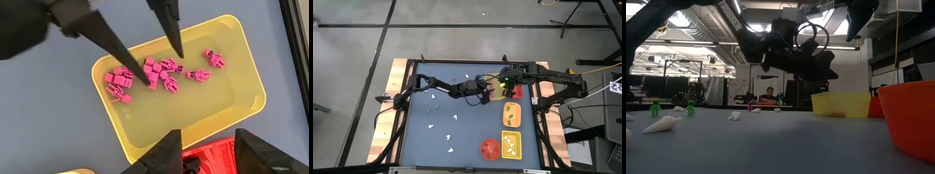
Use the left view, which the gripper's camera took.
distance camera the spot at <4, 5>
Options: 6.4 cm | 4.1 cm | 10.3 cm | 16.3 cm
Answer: 16.3 cm
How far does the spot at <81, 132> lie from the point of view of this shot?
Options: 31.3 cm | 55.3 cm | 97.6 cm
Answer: 31.3 cm
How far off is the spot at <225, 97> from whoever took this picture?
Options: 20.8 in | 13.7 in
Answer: 13.7 in
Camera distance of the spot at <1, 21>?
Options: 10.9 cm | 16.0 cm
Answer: 16.0 cm
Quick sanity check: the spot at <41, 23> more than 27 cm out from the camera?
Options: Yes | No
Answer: No
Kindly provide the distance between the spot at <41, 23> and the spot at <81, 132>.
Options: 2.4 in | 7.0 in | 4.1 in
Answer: 7.0 in
